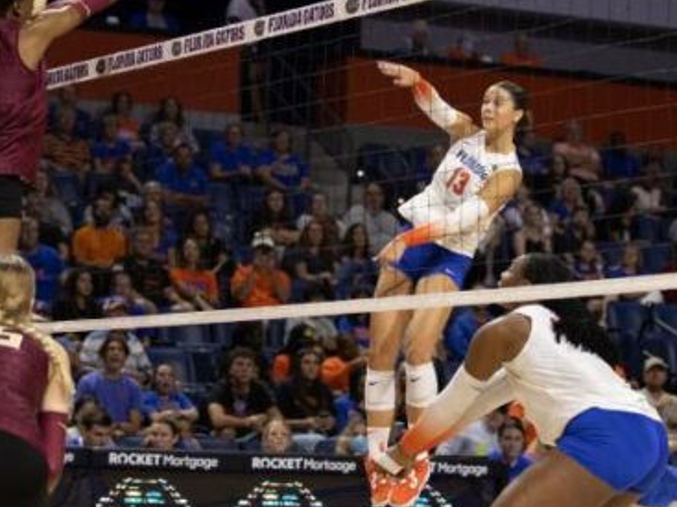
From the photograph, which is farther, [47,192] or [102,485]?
[47,192]

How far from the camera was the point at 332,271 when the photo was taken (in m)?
18.0

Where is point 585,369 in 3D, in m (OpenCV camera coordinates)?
(1.03, 0.49, 8.13)

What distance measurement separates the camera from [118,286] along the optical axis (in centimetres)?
1657

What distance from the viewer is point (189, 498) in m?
14.1

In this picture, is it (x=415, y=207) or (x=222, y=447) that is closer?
(x=415, y=207)

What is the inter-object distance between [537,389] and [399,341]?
8.11 feet

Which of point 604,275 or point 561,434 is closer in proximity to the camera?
point 561,434

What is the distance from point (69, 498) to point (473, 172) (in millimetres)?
4810

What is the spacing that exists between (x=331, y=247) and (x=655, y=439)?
9.70 metres

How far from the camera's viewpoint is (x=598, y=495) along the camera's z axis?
801cm

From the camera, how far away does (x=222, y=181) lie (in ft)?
65.4

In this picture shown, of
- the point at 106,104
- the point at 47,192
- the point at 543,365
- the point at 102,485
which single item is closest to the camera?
the point at 543,365

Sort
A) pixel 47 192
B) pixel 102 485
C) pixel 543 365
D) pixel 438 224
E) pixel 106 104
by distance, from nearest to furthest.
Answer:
1. pixel 543 365
2. pixel 438 224
3. pixel 102 485
4. pixel 47 192
5. pixel 106 104

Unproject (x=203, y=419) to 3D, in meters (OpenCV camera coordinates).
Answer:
(-1.14, 1.40, 16.39)

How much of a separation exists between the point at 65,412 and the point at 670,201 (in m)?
16.8

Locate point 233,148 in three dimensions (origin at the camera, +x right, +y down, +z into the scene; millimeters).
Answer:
(-1088, -1088, 20080)

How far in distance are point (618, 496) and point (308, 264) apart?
32.6 feet

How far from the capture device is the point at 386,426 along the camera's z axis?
1043 cm

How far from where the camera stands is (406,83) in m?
10.4

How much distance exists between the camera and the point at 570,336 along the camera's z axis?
8195mm

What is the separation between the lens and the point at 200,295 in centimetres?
1716

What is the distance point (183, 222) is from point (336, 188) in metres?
2.68
